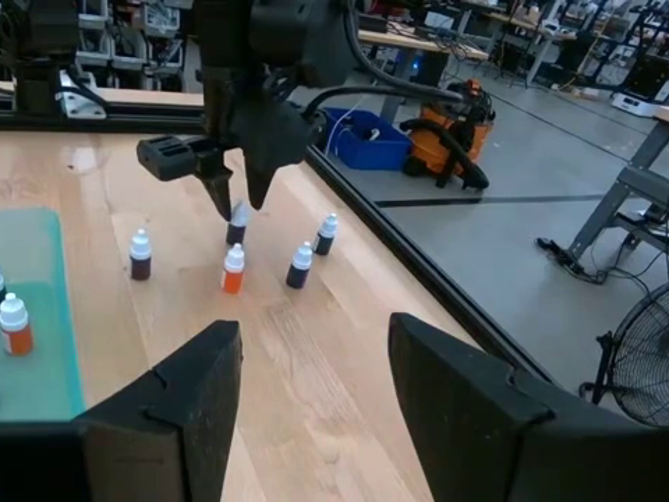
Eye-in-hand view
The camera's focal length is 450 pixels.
### Which way should the camera pan to push the small food coloring bottle at pixel (234, 262) out of the frame as quickly as possible: right or left?
right

### Of the two sideways gaps around the small food coloring bottle at pixel (234, 262), is the gap to the left border the larger one?
no

